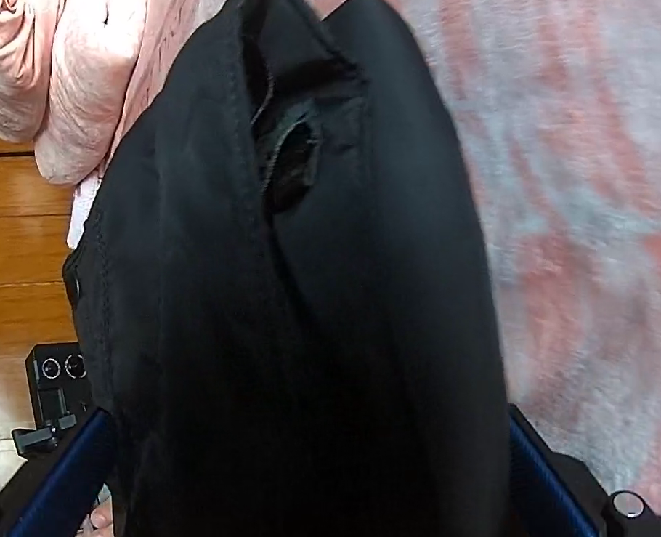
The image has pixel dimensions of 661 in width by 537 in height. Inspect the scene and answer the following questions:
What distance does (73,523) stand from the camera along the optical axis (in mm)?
71

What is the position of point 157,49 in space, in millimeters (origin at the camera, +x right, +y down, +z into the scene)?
(-232, -304, 526)

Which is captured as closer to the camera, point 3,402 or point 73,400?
point 73,400

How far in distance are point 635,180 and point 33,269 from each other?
7.986 feet

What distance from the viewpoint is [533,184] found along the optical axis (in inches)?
3.65

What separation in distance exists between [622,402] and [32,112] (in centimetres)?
95.3

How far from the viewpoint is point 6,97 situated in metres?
0.621

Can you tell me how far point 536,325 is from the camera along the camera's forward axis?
92 millimetres

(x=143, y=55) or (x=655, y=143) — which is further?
(x=143, y=55)

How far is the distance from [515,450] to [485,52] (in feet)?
0.319

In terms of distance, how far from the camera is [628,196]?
0.236 feet

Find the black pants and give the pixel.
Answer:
(301, 333)

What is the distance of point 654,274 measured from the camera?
0.221 ft

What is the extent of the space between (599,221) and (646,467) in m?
0.051

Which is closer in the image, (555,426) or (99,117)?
(555,426)

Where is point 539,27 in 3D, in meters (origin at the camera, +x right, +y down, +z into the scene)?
(0.051, -0.058, 0.087)

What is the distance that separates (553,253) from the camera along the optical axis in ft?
0.290

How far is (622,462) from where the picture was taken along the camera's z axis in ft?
0.234
